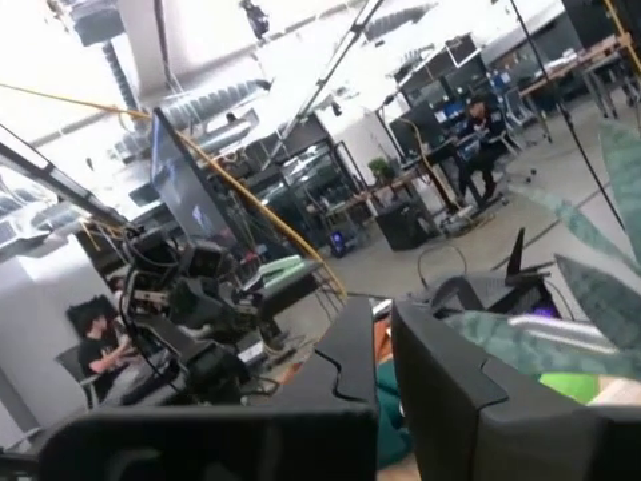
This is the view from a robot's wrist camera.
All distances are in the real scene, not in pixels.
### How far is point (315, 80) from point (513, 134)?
roughly 2.47 m

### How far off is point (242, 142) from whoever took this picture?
roughly 5.28 m

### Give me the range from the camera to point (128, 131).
roughly 4.57 m

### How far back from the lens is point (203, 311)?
roughly 0.56 m

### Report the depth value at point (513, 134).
roughly 5.13 m

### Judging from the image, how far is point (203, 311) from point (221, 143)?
roughly 5.00 m

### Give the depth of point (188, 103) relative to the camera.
roughly 4.64 m

